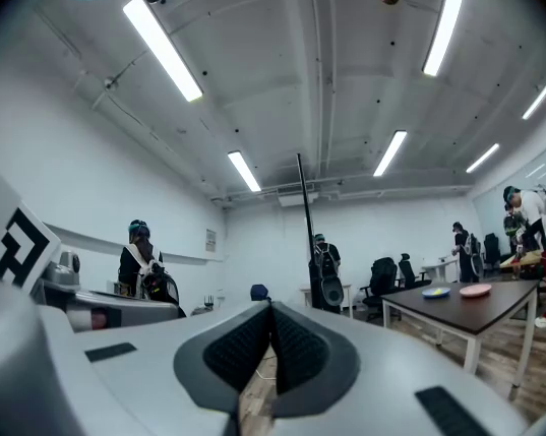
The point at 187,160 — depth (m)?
2.520

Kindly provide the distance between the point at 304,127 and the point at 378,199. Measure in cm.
270.8

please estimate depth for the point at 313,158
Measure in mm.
2964

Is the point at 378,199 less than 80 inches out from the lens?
No

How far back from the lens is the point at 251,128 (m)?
2.364

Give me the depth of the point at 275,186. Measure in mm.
3288

